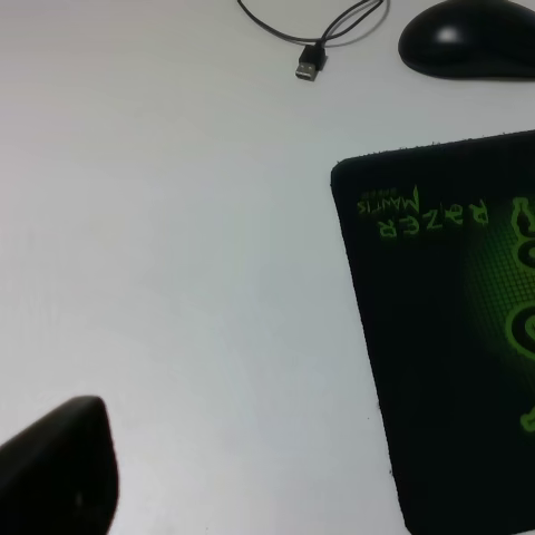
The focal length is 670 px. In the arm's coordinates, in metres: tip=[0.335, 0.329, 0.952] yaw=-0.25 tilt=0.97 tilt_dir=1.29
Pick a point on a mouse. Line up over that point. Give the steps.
Mouse: pixel (478, 38)
Where the gripper would land: below the picture
Gap right in the picture ≈ 0.087 m
Gap up in the picture ≈ 0.345 m
Picture right, in the arm's axes = (cos(yaw), sin(yaw)) = (cos(-0.25), sin(-0.25)) = (0.969, -0.247)
Picture up, in the arm's axes = (-sin(yaw), cos(yaw)) = (0.247, 0.969)
Move = gap right × picture right + gap up × picture up = 0.087 × (0.969, -0.247) + 0.345 × (0.247, 0.969) = (0.170, 0.313) m
Target = tip + move = (0.335, 0.329) + (0.170, 0.313) = (0.505, 0.642) m
Length of the move = √(0.170² + 0.313²) = 0.356 m
Lined up before the move (within 0.02 m)? 0.356 ≥ 0.02, so no
